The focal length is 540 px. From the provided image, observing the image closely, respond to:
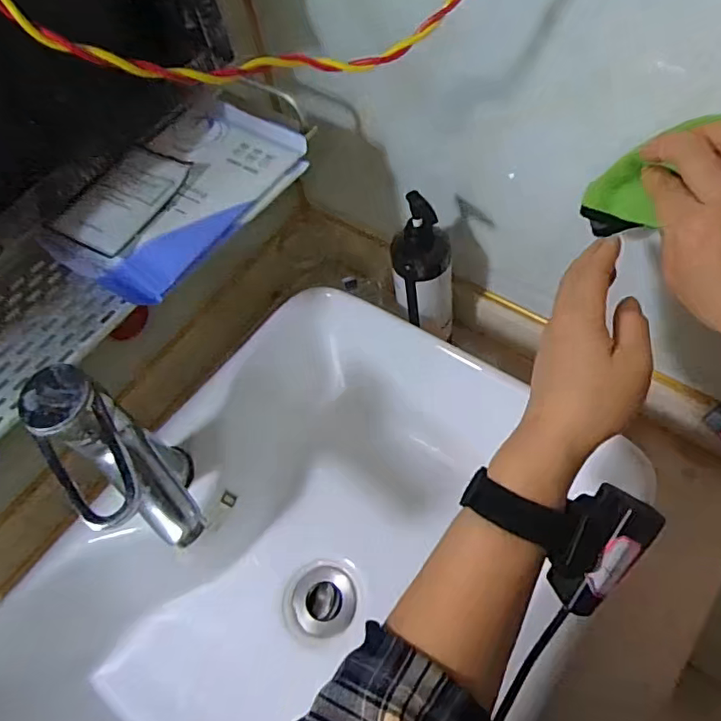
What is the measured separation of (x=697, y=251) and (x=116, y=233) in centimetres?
39.3

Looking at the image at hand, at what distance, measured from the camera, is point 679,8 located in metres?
0.312

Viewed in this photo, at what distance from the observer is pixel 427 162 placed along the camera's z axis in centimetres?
51.1

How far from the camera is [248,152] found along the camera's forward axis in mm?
456

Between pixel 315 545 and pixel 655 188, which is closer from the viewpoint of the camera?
pixel 655 188

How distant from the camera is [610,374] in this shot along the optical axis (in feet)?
0.977

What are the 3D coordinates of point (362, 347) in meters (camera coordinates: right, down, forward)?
(0.002, -0.013, 0.556)

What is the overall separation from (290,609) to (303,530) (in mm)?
78

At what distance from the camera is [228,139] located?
1.536 ft

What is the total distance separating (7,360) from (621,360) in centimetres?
41.5

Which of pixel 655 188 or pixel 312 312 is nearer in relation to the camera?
pixel 655 188

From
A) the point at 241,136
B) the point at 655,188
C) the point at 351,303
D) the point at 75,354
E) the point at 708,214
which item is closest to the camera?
the point at 708,214

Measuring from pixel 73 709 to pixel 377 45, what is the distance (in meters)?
0.626

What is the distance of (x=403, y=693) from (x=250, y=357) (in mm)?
319

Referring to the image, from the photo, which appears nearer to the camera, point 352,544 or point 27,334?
point 27,334

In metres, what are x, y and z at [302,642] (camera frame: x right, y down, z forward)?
(-0.053, 0.258, 0.488)

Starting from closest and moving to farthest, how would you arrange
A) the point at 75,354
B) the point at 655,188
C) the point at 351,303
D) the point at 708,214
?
the point at 708,214 → the point at 655,188 → the point at 75,354 → the point at 351,303

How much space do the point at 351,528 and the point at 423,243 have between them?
0.299 m

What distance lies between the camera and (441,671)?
0.269 m

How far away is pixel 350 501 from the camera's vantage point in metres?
0.573

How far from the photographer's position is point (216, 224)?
1.396 ft

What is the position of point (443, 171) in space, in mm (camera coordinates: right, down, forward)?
(76, -174, 506)

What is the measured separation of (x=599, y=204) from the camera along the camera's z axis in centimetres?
38.5
